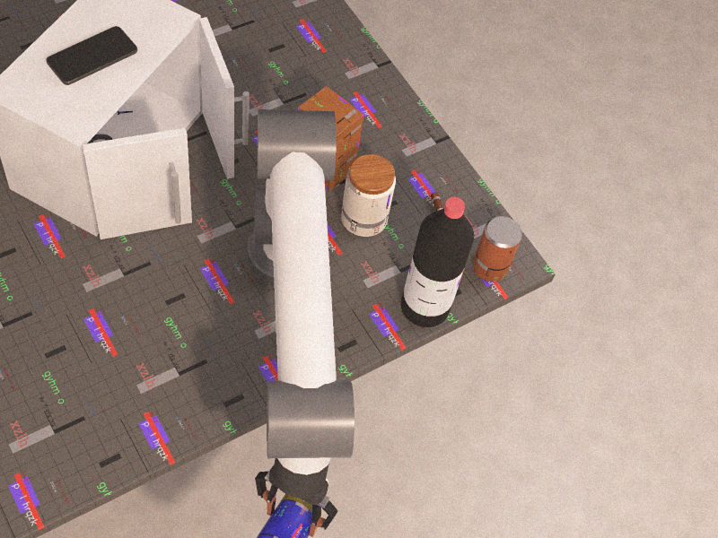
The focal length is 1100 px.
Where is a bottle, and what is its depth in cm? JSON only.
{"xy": [437, 264], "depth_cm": 174.8}
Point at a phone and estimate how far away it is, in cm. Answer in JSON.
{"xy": [91, 55], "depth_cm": 182.5}
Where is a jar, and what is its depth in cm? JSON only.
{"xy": [368, 195], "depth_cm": 189.8}
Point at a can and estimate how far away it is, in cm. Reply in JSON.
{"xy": [496, 248], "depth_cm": 188.9}
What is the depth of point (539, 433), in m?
2.623
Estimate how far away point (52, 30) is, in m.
1.856
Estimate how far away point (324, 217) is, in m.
1.544
